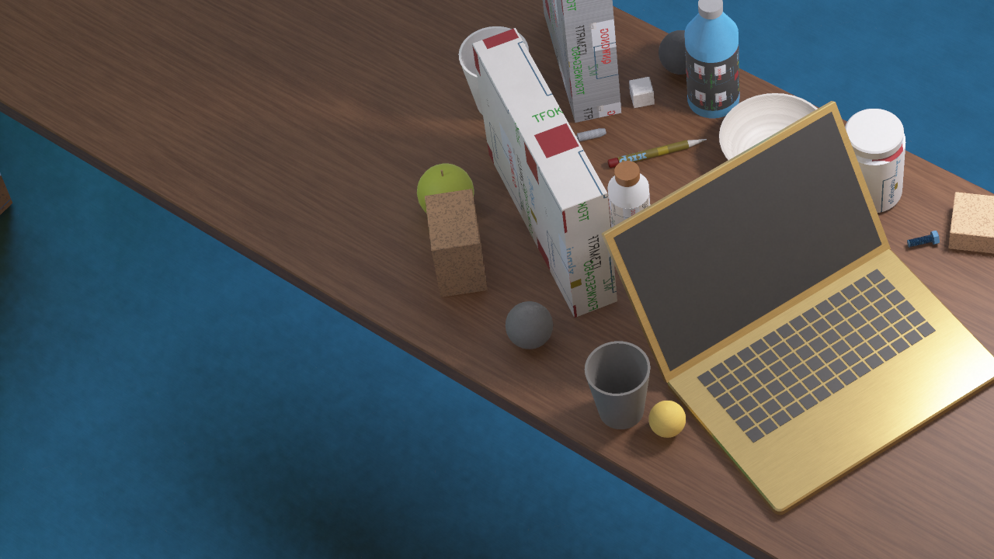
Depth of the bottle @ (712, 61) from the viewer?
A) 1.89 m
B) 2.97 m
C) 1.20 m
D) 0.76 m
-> B
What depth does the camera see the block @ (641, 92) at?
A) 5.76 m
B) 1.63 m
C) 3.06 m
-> C
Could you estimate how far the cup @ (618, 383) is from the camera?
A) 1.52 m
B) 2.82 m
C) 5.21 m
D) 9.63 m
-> B
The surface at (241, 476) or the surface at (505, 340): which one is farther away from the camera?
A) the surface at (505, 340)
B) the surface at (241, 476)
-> B
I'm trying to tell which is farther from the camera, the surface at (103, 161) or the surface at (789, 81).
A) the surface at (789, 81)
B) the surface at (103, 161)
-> A
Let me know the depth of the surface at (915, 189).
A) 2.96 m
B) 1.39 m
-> A
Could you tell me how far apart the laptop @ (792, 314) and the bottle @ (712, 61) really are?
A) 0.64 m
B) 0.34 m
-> B
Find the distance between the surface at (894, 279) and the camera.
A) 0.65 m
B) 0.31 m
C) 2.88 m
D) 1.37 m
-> C
